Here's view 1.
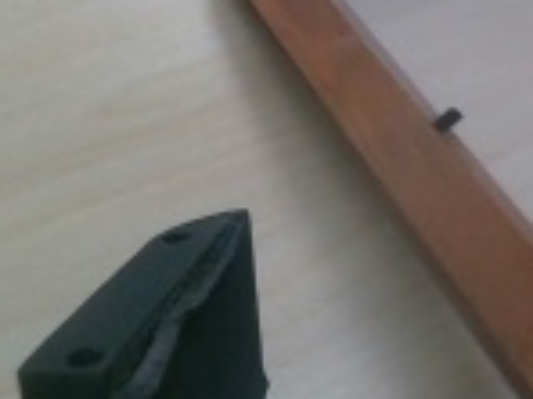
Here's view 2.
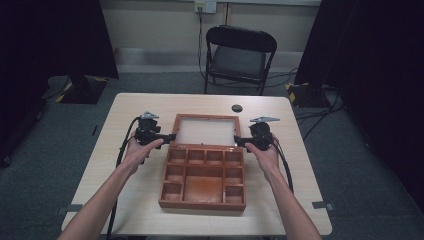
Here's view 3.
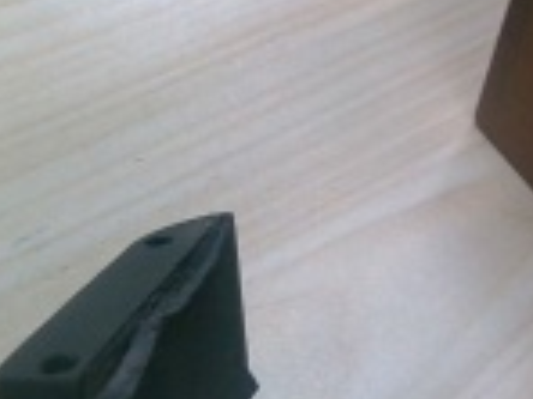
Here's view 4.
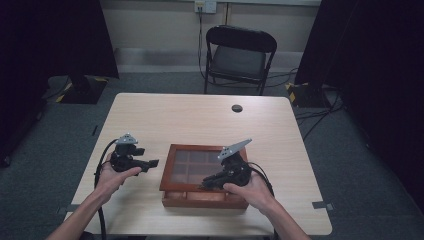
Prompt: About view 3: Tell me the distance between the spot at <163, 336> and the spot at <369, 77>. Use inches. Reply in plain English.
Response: Measured in 3D, the distance from the spot at <163, 336> to the spot at <369, 77> is 5.6 in.

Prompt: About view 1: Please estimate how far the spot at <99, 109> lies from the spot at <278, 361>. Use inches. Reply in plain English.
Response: The spot at <99, 109> and the spot at <278, 361> are 3.2 in apart.

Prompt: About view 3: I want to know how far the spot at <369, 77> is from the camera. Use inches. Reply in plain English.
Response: The spot at <369, 77> appears at a camera distance of 8.1 in.

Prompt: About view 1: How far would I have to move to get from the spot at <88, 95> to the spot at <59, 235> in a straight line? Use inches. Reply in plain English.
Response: The actual distance between the spot at <88, 95> and the spot at <59, 235> is close to 1.6 in.

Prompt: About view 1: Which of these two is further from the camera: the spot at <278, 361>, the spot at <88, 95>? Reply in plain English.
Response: Comparing the spot at <278, 361> with the spot at <88, 95>, the object at greater depth is the spot at <88, 95>.

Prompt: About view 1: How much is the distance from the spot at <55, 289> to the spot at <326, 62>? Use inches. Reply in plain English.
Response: The Euclidean distance from the spot at <55, 289> to the spot at <326, 62> measures 3.1 in.

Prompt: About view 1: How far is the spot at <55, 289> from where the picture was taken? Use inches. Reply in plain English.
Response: The spot at <55, 289> lies at roughly 7.3 in from the camera.

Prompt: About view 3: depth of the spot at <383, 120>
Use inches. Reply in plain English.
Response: Along the camera's viewing axis, the spot at <383, 120> is 7.8 in out.

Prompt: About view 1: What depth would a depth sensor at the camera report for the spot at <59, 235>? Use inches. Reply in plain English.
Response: The distance between the lens and the spot at <59, 235> is 7.6 in.

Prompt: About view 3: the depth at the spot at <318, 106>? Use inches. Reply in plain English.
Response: The range from the camera to the spot at <318, 106> is 7.9 in.

